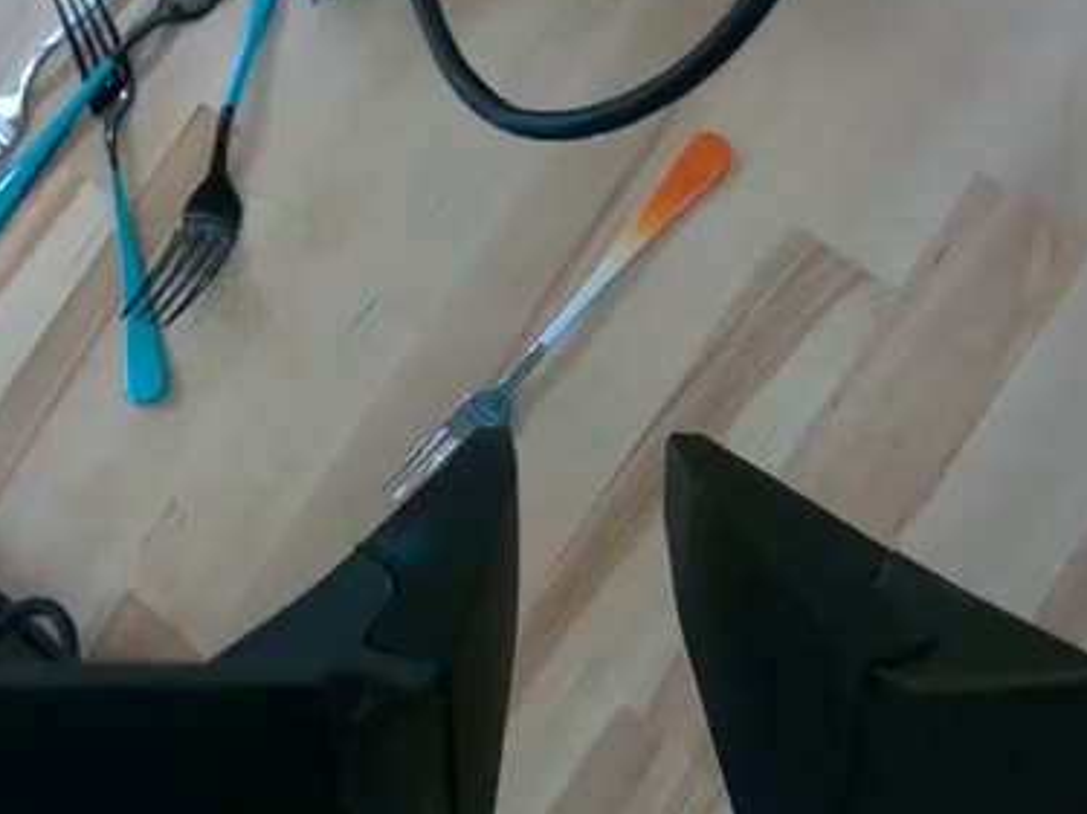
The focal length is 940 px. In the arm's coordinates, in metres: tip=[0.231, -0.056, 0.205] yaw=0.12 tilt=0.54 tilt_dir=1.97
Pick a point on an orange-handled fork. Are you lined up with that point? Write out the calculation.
Orange-handled fork: pixel (569, 314)
Going straight down, the gripper lands at: (645, 470)
Error right in the image ≈ -0.026 m
Error up in the image ≈ 0.054 m
Image right, in the arm's axes = (cos(yaw), sin(yaw)) = (cos(0.12), sin(0.12)) = (0.993, 0.120)
Image up, in the arm's axes = (-sin(yaw), cos(yaw)) = (-0.120, 0.993)
Move = error right · image right + error up · image up = -0.026 · (0.993, 0.120) + 0.054 · (-0.120, 0.993) = (-0.032, 0.051) m
Goal = tip + move = (0.231, -0.056) + (-0.032, 0.051) = (0.199, -0.005) m
Distance to move = √((-0.032)² + 0.051²) = 0.060 m
Lined up (within 0.02 m)? 0.060 ≥ 0.02, so no
